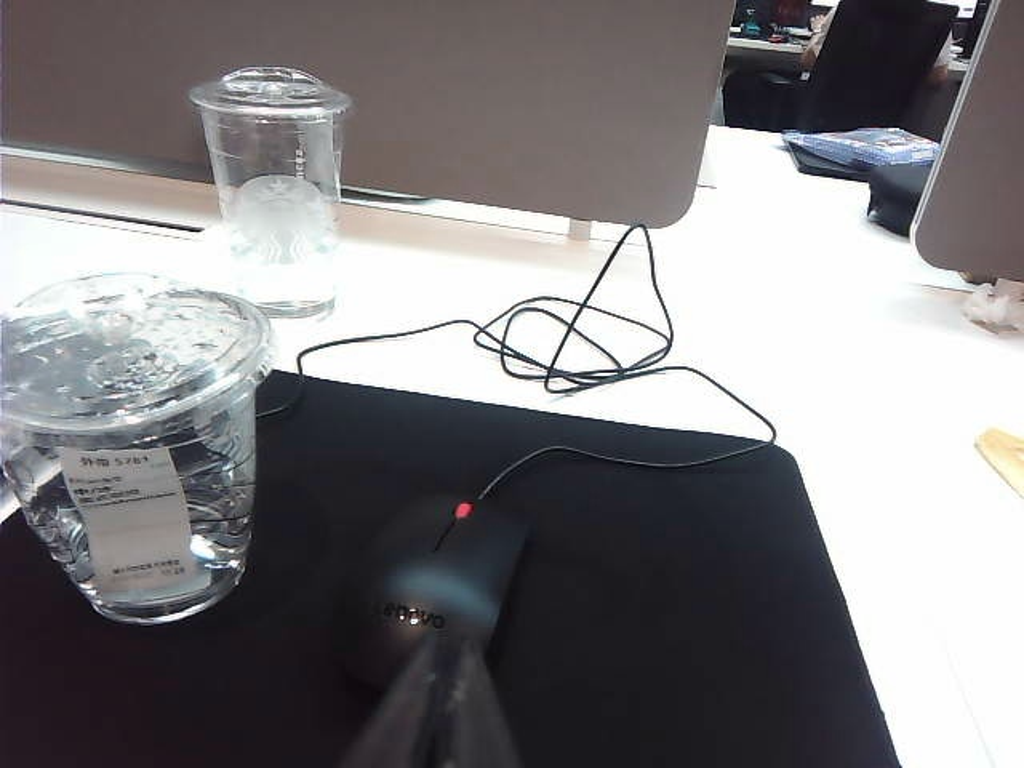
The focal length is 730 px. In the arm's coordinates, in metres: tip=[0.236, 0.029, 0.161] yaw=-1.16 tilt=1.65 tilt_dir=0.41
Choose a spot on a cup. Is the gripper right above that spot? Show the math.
Cup: at (133, 372)
Where the gripper would land: below the image
Error right in the image ≈ -0.111 m
Error up in the image ≈ 0.133 m
Image right, in the arm's axes = (cos(yaw), sin(yaw)) = (cos(-1.16), sin(-1.16)) = (0.399, -0.917)
Image up, in the arm's axes = (-sin(yaw), cos(yaw)) = (0.917, 0.399)
Move = error right × image right + error up × image up = -0.111 × (0.399, -0.917) + 0.133 × (0.917, 0.399) = (0.078, 0.155) m
Goal = tip + move = (0.236, 0.029) + (0.078, 0.155) = (0.314, 0.184) m
Distance to move = √(0.078² + 0.155²) = 0.174 m
Lined up (within 0.02 m)? 0.174 ≥ 0.02, so no
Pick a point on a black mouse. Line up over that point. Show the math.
Black mouse: at (436, 572)
Where the gripper would land: below the image
Error right in the image ≈ -0.014 m
Error up in the image ≈ 0.139 m
Image right, in the arm's axes = (cos(yaw), sin(yaw)) = (cos(-1.16), sin(-1.16)) = (0.399, -0.917)
Image up, in the arm's axes = (-sin(yaw), cos(yaw)) = (0.917, 0.399)
Move = error right × image right + error up × image up = -0.014 × (0.399, -0.917) + 0.139 × (0.917, 0.399) = (0.122, 0.068) m
Goal = tip + move = (0.236, 0.029) + (0.122, 0.068) = (0.358, 0.097) m
Distance to move = √(0.122² + 0.068²) = 0.140 m
Lined up before the move (within 0.02 m)? 0.140 ≥ 0.02, so no
